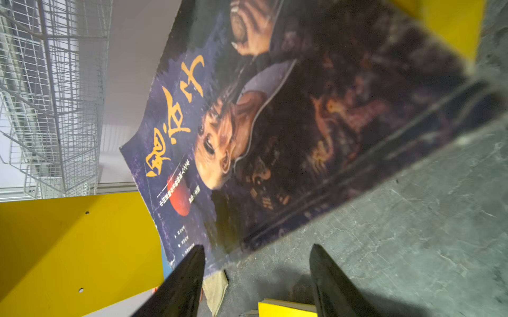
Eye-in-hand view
- gripper-frame in-plane end effector move to the dark purple book located at (247, 137): left by 0.3 cm / up by 5.5 cm
- depth to the dark purple book located at (247, 137): 8.4 cm
